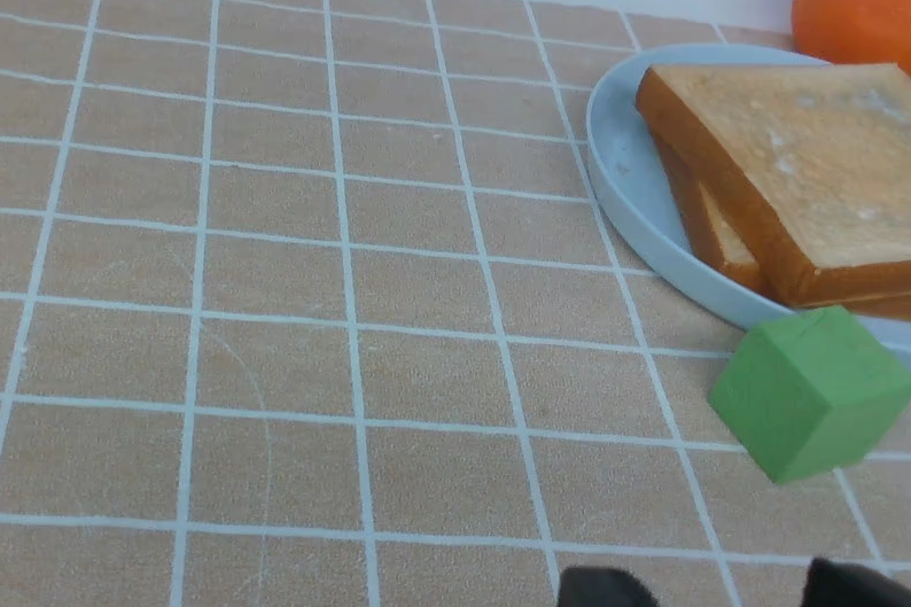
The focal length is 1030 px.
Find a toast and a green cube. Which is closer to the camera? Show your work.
Toast: pixel (877, 209), depth ≈ 34.3 cm
Green cube: pixel (815, 387), depth ≈ 27.0 cm
Depths: 27.0 < 34.3
Closer to the camera: green cube
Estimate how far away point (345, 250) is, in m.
0.334
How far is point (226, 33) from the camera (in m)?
0.424
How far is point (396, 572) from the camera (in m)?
0.246
